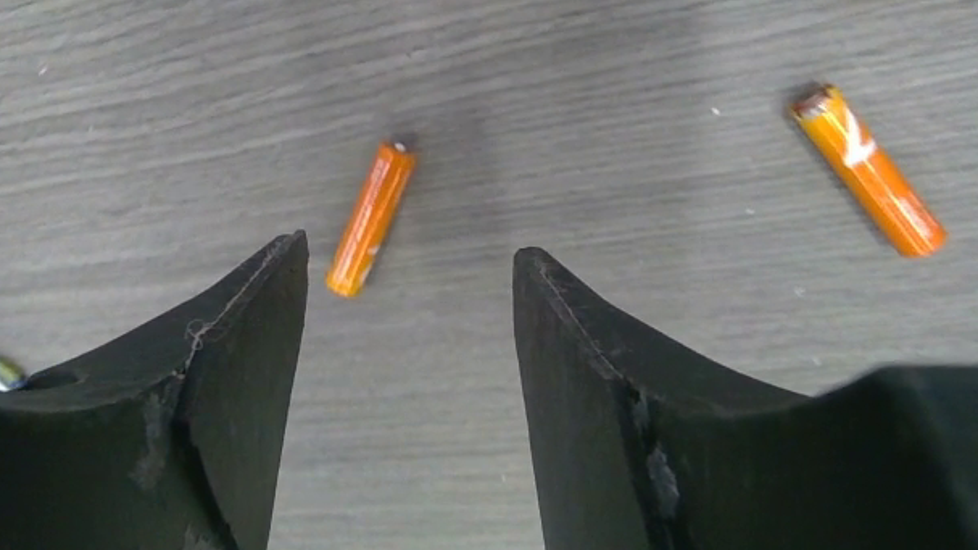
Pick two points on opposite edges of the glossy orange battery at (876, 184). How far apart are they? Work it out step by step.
True size ≈ 4.5 cm
Edge pixels: (807, 92), (930, 254)
Apparent size = √((930 - 807)² + (254 - 92)²) = 203 px
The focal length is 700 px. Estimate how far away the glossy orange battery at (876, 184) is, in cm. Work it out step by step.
Distance = focal length · true size / apparent size = 700 · 4.5 / 203 = 15.5 cm
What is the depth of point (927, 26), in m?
0.152
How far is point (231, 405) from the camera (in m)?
0.089
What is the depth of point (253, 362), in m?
0.102
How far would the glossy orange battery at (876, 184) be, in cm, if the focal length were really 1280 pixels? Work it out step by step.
Distance = focal length · true size / apparent size = 1280 · 4.5 / 203 = 28.4 cm
